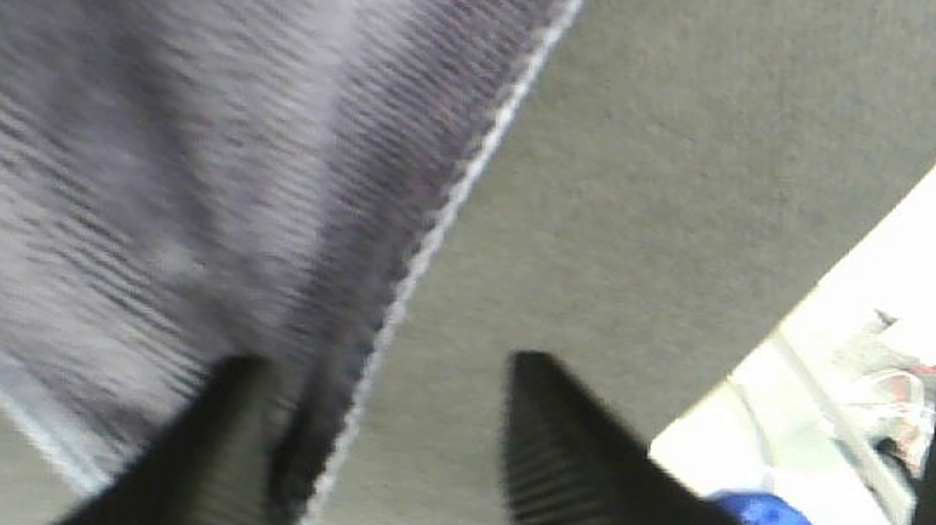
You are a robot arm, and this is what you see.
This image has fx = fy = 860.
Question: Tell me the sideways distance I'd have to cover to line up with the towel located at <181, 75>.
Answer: Left 2.8 cm.

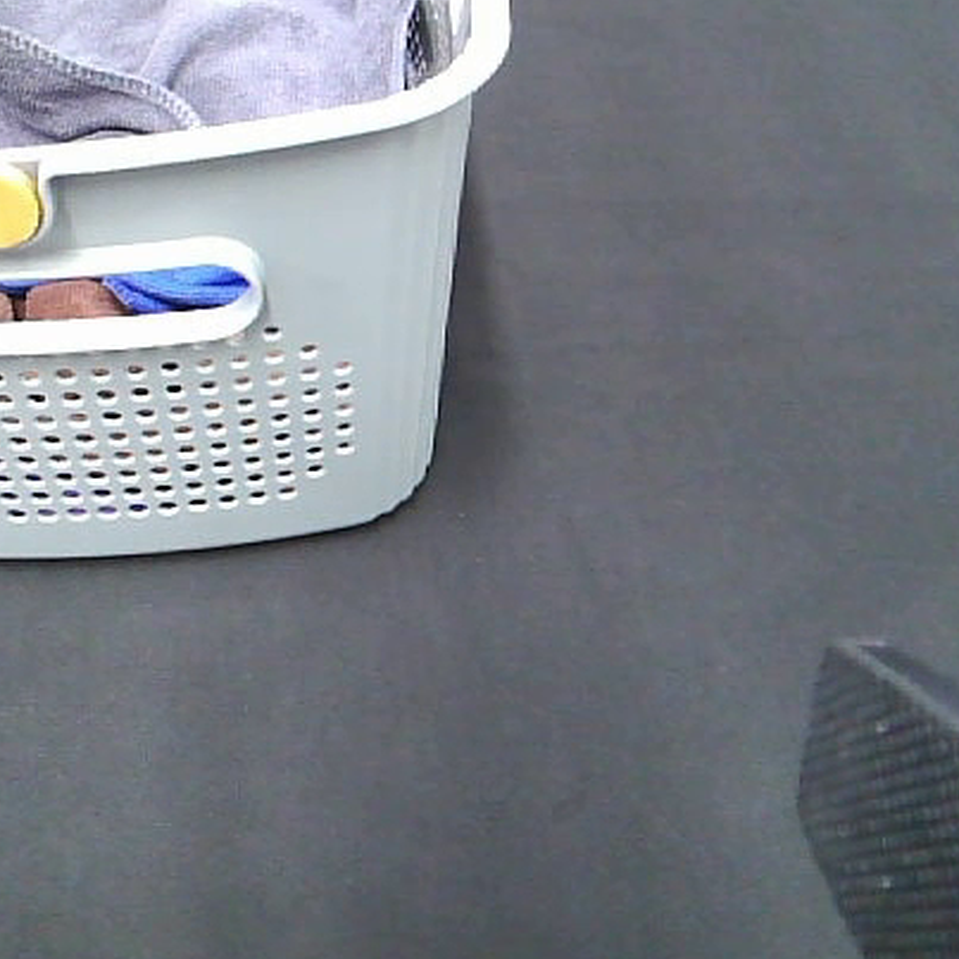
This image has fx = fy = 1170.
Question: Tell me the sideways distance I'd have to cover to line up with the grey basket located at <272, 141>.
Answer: Left 1.3 cm.

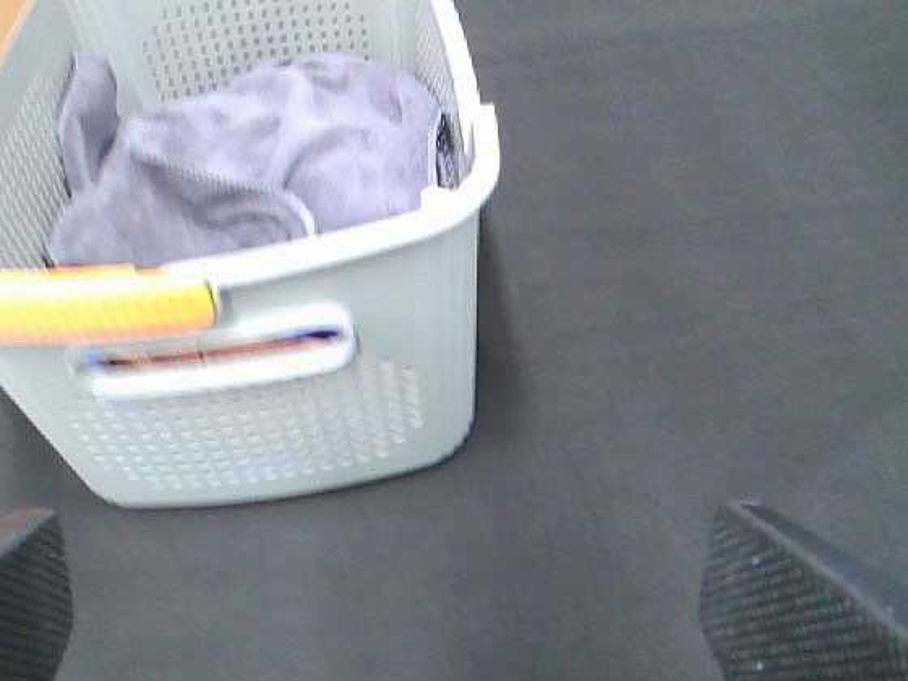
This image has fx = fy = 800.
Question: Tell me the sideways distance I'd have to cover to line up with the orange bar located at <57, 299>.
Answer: Left 12.1 cm.

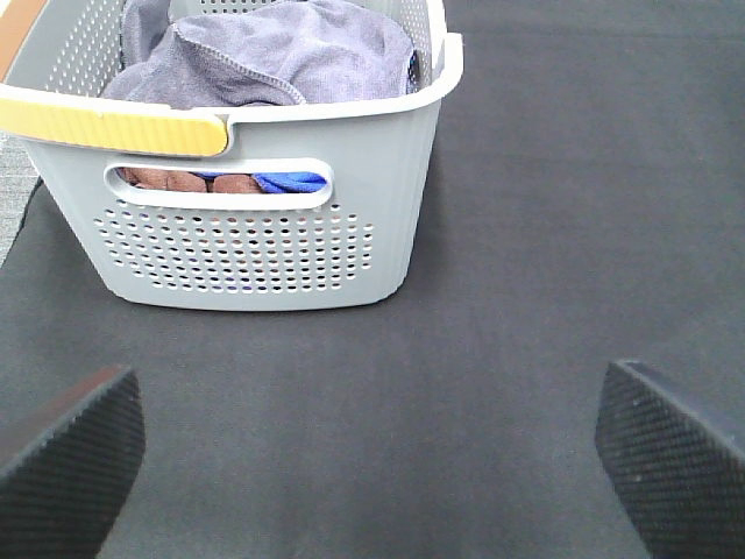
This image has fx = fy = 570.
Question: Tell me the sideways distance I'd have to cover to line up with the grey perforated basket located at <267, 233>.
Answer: Left 5.9 cm.

